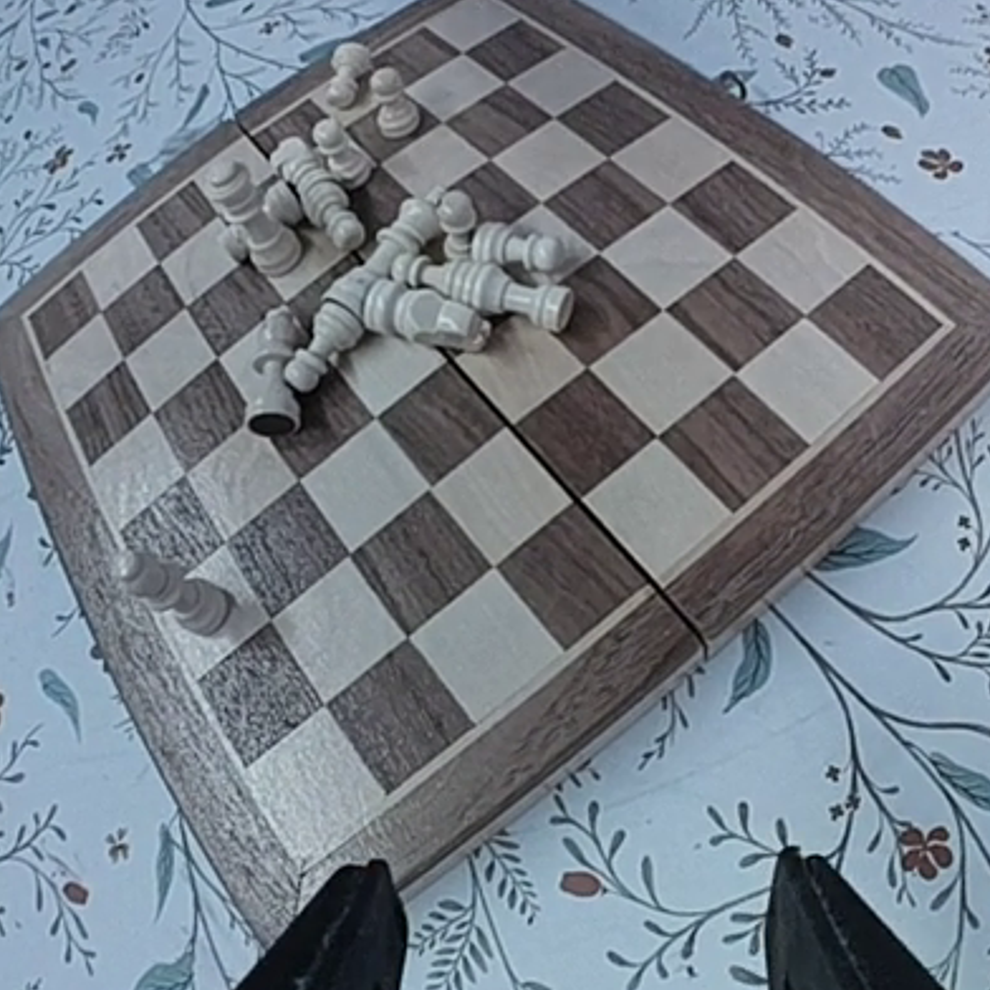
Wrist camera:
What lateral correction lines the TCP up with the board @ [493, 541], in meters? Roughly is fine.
left by 0.02 m
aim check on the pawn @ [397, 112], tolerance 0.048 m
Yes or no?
no
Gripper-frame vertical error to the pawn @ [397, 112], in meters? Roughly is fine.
up by 0.08 m
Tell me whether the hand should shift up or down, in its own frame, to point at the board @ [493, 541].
down
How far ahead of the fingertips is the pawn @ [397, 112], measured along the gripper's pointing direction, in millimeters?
262 mm
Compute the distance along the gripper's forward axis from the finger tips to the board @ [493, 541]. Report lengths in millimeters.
139 mm
